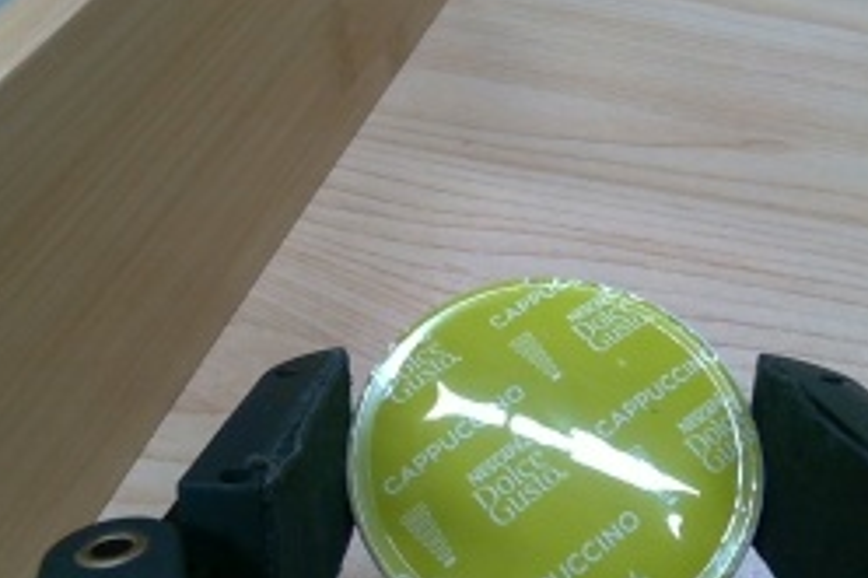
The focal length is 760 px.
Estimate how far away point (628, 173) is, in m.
0.19
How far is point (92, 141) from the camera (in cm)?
12.4
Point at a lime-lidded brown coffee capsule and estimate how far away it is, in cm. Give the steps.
Pixel: (558, 464)
Edge pixels: (351, 471), (757, 471)
Apparent size = 757 - 351 = 406 px
Physical size ~ 4.7 cm
Distance = focal length * physical size / apparent size = 760 * 4.7 / 406 = 8.8 cm
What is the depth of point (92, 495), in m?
0.15
